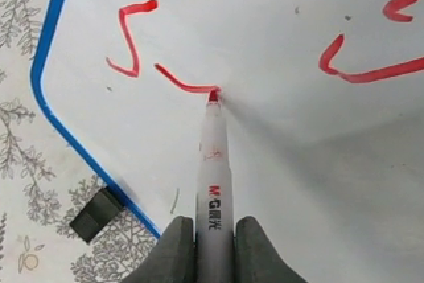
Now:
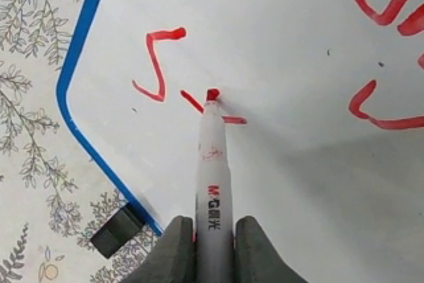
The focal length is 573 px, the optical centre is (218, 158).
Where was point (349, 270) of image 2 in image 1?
[326, 232]
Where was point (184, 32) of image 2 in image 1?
[155, 3]
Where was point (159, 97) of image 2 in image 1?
[133, 73]
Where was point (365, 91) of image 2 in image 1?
[334, 47]
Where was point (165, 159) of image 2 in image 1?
[142, 136]
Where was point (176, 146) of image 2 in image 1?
[152, 121]
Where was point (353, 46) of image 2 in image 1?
[320, 2]
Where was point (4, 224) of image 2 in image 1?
out of view
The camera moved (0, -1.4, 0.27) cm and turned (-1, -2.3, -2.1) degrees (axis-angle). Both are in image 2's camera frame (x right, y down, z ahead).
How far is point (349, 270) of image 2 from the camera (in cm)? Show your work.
Same point in image 1: (326, 232)
Lens distortion: small
Without the rotation = (326, 232) rotated by (1, 2.3, 2.1) degrees = (347, 227)
Shift in y = 227 - 270 = -43 px
Pixels from centre = 227 - 158 = 69 px
Depth = (focal length * move down - pixels from centre * move ahead) / shift = (573 * (-1.4) - 69 * 0.27) / (-43) = (-802.2 - 18.63) / (-43) = -820.83 / (-43) = 19.1 cm
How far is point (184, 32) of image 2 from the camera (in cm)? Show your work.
Same point in image 1: (155, 3)
Lens distortion: small
Without the rotation = (155, 3) rotated by (1, 2.3, 2.1) degrees = (184, -9)
Shift in y = -9 - 32 = -41 px
Pixels from centre = -9 - 158 = -167 px
Depth = (focal length * move down - pixels from centre * move ahead) / shift = (573 * (-1.4) - (-167) * 0.27) / (-41) = (-802.2 - (-45.09)) / (-41) = -757.11 / (-41) = 18.5 cm
